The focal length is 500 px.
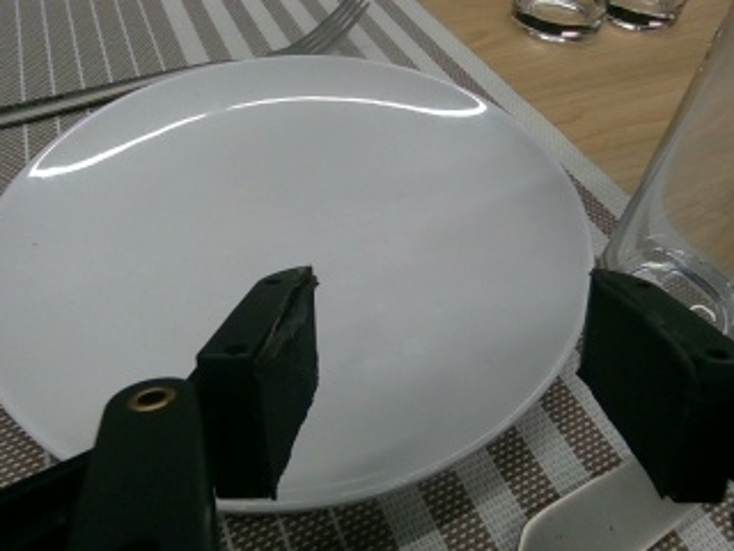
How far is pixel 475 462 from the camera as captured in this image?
0.14 m

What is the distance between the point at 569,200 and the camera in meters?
0.18

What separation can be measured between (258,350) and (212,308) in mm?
105

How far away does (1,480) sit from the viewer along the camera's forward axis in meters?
0.14

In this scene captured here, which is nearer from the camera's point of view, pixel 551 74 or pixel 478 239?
pixel 478 239

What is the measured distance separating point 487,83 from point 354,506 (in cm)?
22.1

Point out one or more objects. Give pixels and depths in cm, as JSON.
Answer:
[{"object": "striped placemat", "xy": [17, 70], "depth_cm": 26.0}, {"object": "white plate", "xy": [283, 242], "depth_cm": 18.4}]

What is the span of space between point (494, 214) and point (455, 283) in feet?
0.12

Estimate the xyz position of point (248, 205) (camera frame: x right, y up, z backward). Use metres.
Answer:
(-0.045, 0.027, -0.195)

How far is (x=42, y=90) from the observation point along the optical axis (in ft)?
0.82

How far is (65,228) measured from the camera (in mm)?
180

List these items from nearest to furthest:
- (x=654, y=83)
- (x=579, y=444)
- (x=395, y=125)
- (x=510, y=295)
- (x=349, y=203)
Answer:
(x=579, y=444) < (x=510, y=295) < (x=349, y=203) < (x=395, y=125) < (x=654, y=83)

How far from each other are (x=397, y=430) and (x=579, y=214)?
0.331ft

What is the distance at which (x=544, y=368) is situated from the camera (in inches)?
5.40

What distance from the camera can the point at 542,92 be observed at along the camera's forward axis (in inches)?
10.18

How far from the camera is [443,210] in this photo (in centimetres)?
19.4

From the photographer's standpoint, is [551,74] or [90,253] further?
[551,74]

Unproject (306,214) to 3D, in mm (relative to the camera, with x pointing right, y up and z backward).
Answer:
(-23, 23, -192)
